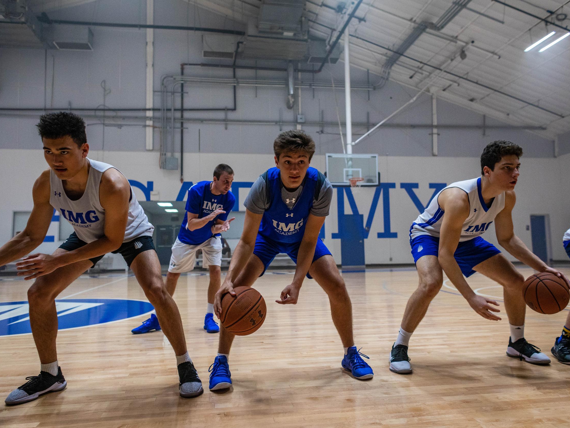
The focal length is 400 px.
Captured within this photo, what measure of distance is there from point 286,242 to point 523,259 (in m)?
1.76

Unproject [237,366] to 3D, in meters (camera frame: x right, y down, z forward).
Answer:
(-0.35, 1.12, 2.92)

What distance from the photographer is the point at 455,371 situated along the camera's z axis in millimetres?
2768

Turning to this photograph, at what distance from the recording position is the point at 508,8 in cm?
956

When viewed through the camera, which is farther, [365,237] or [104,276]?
[365,237]

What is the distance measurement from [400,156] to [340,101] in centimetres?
302

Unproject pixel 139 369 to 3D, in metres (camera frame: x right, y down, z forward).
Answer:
(-1.05, 1.12, 2.84)

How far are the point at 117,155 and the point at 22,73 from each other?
4.13m

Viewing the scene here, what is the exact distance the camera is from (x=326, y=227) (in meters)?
14.1

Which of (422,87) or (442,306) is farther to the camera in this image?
(422,87)

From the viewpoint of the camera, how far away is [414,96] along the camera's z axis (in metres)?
15.1

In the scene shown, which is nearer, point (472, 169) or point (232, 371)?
point (232, 371)

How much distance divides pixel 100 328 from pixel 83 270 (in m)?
2.08

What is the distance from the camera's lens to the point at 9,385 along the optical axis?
2.52 m

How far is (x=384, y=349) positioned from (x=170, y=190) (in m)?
11.2

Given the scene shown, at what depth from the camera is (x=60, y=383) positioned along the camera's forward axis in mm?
2441

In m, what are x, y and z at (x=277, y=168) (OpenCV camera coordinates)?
(-0.05, -0.30, 2.62)

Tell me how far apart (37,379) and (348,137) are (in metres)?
10.2

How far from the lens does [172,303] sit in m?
2.44

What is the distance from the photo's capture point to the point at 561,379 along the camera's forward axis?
2.59m

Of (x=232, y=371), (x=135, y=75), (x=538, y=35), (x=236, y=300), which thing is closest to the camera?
(x=236, y=300)

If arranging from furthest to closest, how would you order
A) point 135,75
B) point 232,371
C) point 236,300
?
point 135,75 → point 232,371 → point 236,300

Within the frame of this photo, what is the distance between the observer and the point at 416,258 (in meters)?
3.13
